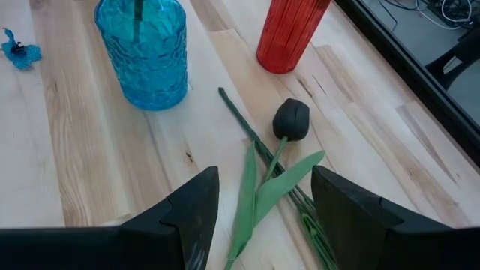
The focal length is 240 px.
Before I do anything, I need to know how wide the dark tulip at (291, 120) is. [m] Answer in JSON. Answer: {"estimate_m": 0.034}
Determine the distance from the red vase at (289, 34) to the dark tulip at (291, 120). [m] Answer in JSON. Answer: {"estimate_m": 0.091}
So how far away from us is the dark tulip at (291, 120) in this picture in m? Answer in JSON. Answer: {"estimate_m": 0.224}
